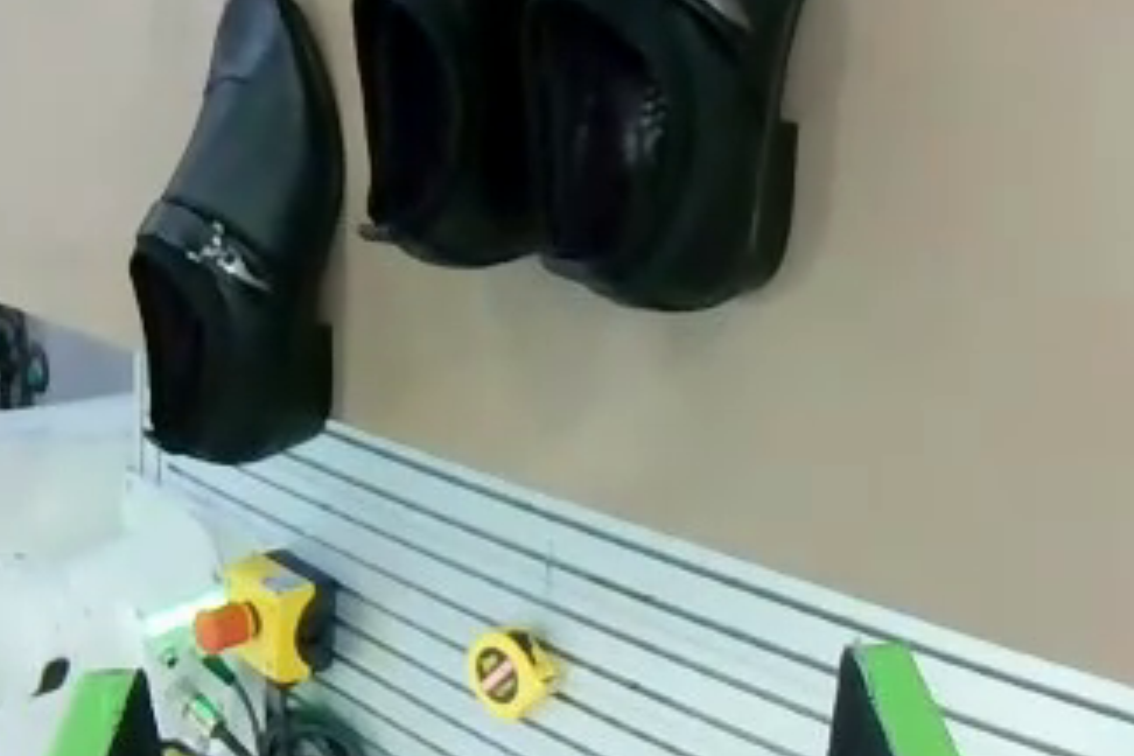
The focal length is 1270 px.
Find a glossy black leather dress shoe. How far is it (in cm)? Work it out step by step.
Position in the image: (232, 253)
Endpoints: (147, 215), (333, 224)
Size in the image = √((333 − 147)² + (224 − 215)²) = 186 px
Actual size ≈ 10.4 cm
Distance = focal length × actual size / size in the image = 1270 × 10.4 / 186 = 71.0 cm
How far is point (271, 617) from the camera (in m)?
0.94
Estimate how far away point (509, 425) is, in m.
0.62
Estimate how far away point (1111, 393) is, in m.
0.41
